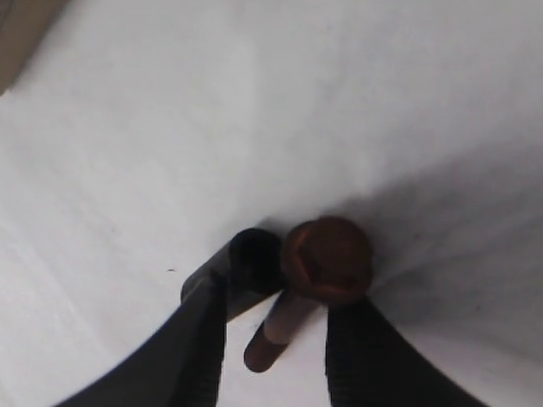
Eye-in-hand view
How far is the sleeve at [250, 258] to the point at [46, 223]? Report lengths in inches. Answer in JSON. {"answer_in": 5.0}
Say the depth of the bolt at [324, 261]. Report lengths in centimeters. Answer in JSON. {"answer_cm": 9.9}
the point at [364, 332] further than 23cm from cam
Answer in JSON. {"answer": false}
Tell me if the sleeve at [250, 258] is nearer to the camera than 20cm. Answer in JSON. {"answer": true}
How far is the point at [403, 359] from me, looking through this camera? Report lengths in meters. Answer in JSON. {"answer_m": 0.089}
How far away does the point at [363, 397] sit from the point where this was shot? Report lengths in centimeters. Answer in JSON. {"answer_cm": 9.9}
